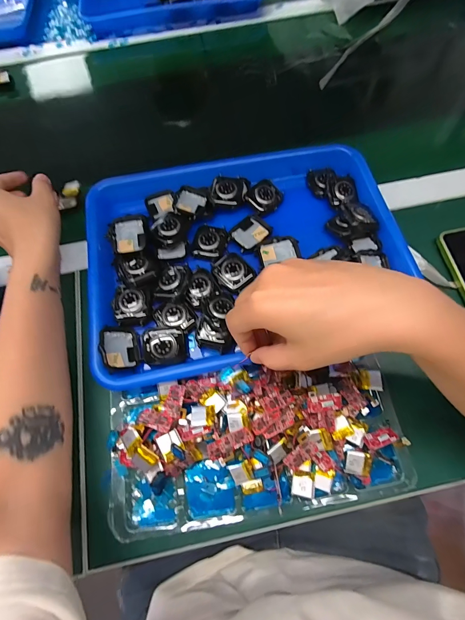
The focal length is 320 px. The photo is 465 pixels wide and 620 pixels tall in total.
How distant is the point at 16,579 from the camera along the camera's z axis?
172mm

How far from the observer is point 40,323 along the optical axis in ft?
0.904

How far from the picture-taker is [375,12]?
53.6 centimetres

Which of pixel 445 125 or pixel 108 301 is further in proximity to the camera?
pixel 445 125

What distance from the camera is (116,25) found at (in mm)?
548

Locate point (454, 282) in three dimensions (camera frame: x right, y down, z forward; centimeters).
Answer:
(23.8, -2.9, 34.5)

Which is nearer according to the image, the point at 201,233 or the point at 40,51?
the point at 201,233

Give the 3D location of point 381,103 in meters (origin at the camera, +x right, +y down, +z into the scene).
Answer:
(0.418, -0.578, 0.899)

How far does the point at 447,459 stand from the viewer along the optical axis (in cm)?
28.6

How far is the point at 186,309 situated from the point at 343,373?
0.535 ft

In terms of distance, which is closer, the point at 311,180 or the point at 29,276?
the point at 29,276

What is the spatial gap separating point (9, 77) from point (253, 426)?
650mm

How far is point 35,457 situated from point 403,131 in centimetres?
110.9

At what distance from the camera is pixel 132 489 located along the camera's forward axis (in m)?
0.289

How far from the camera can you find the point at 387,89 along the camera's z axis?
87.2 cm

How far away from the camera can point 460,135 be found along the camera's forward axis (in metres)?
0.812

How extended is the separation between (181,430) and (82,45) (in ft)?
2.108

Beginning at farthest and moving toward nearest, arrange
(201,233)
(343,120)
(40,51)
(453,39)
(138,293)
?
(343,120) → (453,39) → (40,51) → (201,233) → (138,293)

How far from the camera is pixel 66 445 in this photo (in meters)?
0.263

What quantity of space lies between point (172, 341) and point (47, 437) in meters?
0.124

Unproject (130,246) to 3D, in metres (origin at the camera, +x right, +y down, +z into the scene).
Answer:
(-0.109, -0.068, 0.343)

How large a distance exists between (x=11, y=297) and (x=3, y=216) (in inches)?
3.41

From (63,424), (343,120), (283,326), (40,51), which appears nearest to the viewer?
(283,326)
